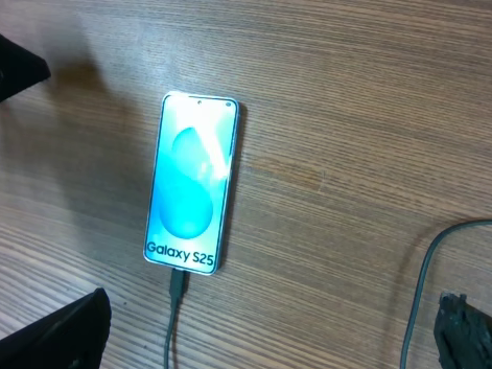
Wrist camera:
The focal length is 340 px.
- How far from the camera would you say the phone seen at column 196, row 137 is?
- About 28.1cm.
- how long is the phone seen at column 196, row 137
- About 14.5cm.
